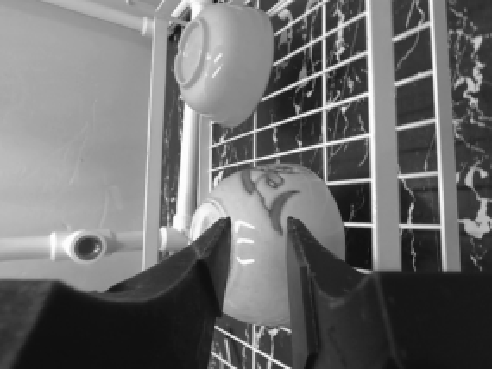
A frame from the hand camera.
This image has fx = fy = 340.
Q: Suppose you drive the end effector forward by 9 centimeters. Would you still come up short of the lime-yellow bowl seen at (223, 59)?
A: yes
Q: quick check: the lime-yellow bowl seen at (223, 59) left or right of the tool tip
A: left
